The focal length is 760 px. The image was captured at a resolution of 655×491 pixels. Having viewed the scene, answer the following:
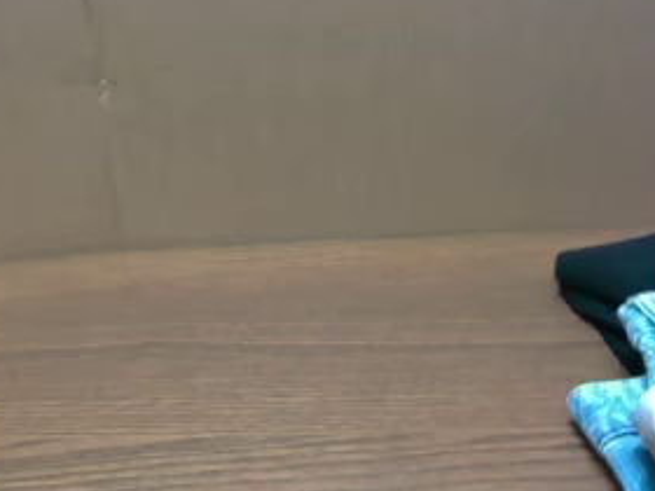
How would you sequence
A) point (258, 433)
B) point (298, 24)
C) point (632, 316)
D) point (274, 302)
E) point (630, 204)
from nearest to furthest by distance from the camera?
1. point (258, 433)
2. point (632, 316)
3. point (274, 302)
4. point (298, 24)
5. point (630, 204)

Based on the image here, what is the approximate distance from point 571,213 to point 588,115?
7.9 centimetres

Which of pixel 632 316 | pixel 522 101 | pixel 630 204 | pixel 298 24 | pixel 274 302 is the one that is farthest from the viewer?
pixel 630 204

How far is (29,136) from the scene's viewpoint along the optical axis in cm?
58.6

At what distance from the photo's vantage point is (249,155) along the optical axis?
23.92 inches

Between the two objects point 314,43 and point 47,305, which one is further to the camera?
point 314,43

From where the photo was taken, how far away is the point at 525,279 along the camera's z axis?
56.6 centimetres

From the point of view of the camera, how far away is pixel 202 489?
363 millimetres

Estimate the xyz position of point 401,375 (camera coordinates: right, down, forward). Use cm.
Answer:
(4.1, 7.6, 45.6)

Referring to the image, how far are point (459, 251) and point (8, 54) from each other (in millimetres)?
381

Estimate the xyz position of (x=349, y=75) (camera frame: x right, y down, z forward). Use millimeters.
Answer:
(14, -128, 591)

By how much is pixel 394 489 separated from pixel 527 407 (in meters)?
0.099

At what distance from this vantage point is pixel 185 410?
0.422 m

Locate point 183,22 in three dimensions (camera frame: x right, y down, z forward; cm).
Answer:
(-10.9, -16.7, 56.4)

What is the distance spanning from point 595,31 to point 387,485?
1.273 ft

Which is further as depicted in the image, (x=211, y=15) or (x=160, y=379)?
(x=211, y=15)

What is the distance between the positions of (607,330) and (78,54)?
41.3 cm

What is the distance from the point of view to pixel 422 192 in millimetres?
632

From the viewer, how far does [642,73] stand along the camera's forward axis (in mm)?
613

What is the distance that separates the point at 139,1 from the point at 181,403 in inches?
12.06

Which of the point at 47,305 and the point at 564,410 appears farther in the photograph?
the point at 47,305

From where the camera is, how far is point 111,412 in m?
0.419

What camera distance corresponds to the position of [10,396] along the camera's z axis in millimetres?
433
